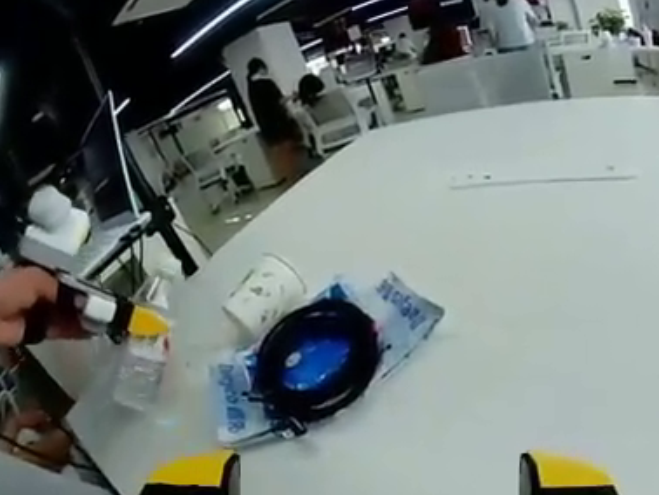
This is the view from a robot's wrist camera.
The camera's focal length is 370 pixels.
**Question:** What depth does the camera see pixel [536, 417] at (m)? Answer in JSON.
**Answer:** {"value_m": 0.191}

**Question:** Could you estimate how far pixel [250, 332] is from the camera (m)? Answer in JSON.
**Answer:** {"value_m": 0.385}

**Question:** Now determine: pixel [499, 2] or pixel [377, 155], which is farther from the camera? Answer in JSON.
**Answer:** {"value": "pixel [499, 2]"}

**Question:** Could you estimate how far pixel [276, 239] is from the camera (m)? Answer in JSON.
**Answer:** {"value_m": 0.653}

